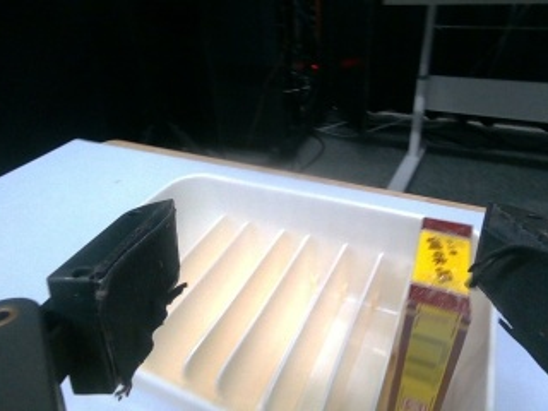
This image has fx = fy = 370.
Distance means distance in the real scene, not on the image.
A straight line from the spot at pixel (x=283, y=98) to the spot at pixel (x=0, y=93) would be 1.01 m long.
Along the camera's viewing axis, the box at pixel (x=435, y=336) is 0.15 m out.
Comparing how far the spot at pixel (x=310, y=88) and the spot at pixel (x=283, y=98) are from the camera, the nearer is the spot at pixel (x=283, y=98).
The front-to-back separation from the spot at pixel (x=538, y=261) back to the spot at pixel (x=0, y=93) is 0.99 m.
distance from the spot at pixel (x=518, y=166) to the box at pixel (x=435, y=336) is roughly 1.89 m
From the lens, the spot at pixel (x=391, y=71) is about 1.92 m away.
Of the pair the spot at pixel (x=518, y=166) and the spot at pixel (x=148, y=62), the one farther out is the spot at pixel (x=518, y=166).
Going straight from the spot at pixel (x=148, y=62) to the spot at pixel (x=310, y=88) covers 0.87 m.
